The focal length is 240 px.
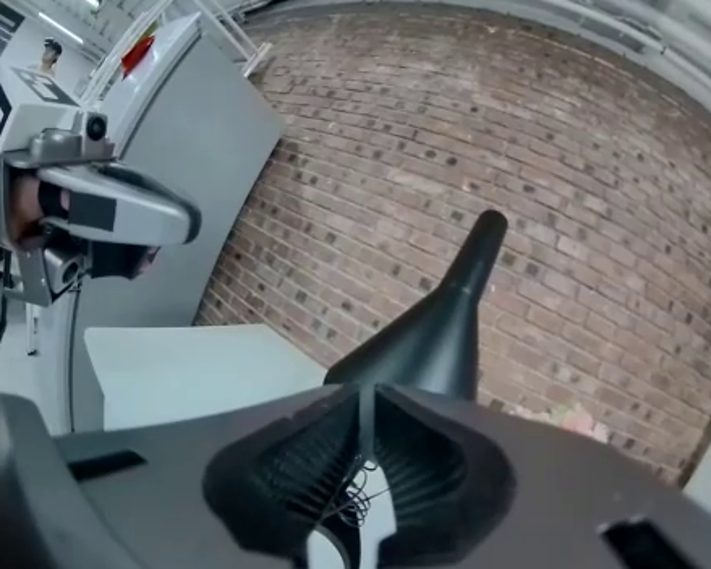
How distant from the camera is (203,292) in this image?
0.979 m

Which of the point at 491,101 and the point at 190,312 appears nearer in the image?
the point at 491,101

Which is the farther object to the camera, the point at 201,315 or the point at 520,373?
the point at 201,315

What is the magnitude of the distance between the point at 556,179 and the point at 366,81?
83.8cm

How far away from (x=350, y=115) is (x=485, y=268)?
90.6 cm

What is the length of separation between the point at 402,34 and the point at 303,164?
80.9 centimetres

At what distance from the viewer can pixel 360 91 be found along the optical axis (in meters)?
0.840

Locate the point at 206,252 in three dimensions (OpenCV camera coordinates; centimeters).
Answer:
(-59.2, -11.7, 89.3)

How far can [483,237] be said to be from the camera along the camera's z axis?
260 mm

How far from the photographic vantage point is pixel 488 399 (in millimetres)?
643

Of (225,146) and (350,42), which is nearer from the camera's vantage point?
(225,146)

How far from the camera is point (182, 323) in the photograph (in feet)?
3.106

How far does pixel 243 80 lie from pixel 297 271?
68.5 cm

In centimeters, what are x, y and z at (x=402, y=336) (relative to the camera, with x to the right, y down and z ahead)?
(3.8, 4.3, 19.9)

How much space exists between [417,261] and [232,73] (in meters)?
0.841

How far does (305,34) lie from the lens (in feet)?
3.267

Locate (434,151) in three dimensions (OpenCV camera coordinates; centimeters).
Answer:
(26.7, -44.9, 73.1)

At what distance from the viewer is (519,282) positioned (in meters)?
0.632

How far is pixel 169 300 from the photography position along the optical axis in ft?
2.755

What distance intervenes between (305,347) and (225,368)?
0.322 meters

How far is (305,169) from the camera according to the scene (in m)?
0.896
